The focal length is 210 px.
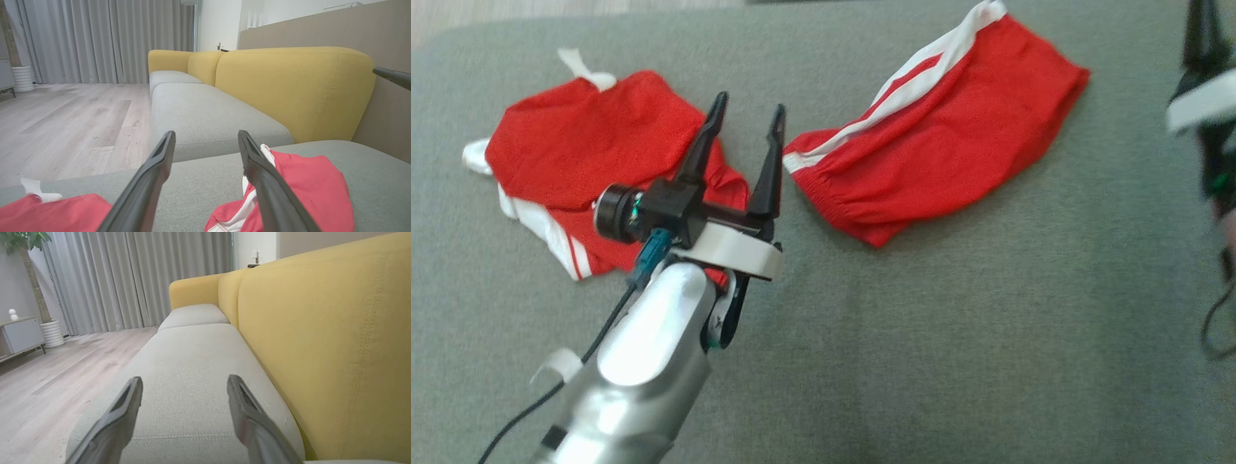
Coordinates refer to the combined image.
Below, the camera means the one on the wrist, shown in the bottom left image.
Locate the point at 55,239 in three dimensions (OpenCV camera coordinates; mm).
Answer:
(-2319, -1686, 3122)

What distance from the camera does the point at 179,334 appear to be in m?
1.186

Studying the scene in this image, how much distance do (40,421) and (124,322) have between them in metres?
2.617

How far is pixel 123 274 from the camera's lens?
130.46 inches

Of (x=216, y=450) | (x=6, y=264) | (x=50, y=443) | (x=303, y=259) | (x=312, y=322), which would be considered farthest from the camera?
(x=6, y=264)

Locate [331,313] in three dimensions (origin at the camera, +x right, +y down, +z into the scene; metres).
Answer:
(0.235, -0.063, 0.425)

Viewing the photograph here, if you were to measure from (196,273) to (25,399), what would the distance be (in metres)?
2.763

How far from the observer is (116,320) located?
3.510 meters

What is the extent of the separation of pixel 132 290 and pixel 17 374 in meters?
2.039

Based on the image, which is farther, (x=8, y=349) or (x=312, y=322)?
(x=8, y=349)

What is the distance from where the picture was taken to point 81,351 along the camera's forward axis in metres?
2.437

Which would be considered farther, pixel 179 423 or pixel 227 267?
pixel 227 267

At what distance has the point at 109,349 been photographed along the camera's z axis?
2418 millimetres

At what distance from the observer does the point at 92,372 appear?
1772 mm

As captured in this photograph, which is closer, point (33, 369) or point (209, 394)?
point (209, 394)

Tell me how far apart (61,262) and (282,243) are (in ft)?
11.013

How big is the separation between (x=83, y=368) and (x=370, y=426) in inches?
82.02

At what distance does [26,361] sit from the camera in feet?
7.581

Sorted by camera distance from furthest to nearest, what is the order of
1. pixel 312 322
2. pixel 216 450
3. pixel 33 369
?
pixel 33 369 → pixel 312 322 → pixel 216 450

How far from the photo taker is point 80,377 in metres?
1.680

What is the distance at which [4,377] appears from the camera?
1.858 meters

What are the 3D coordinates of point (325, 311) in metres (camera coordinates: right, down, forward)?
(0.234, -0.070, 0.442)

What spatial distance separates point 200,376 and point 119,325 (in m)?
3.291
